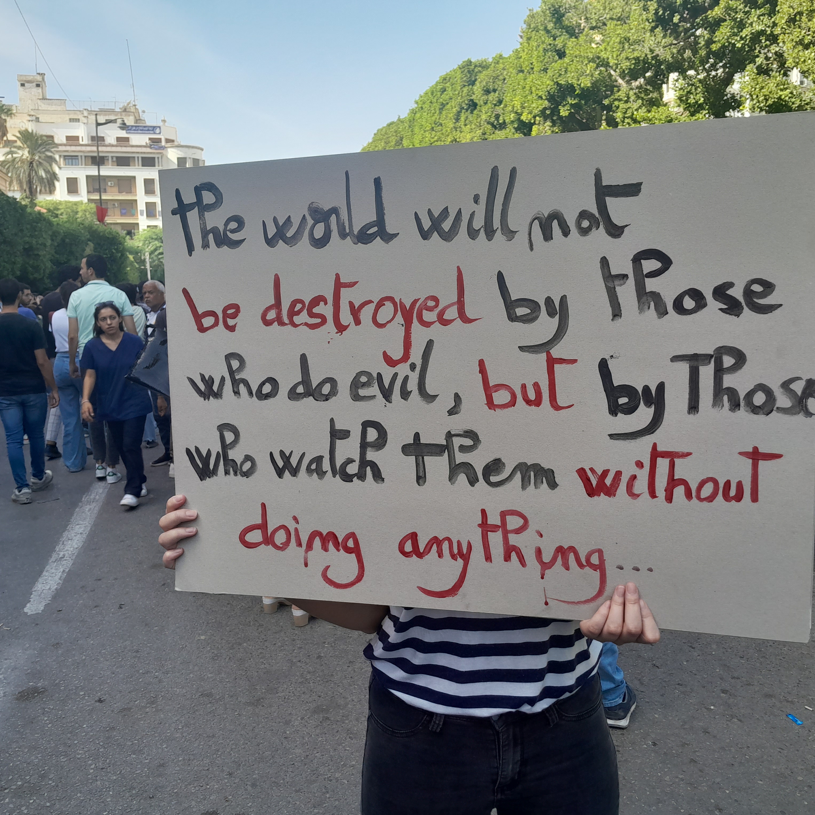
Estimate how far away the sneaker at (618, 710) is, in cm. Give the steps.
Edge pixels: (626, 684), (626, 728)
Physical size across the line of sight ≈ 16.7 cm
Size in pixels = 728 − 684 = 44 px
Focal length ≈ 820 px
Distance from the camera = focal length × physical size ÷ size in pixels = 820 × 16.7 ÷ 44 = 311.2 cm
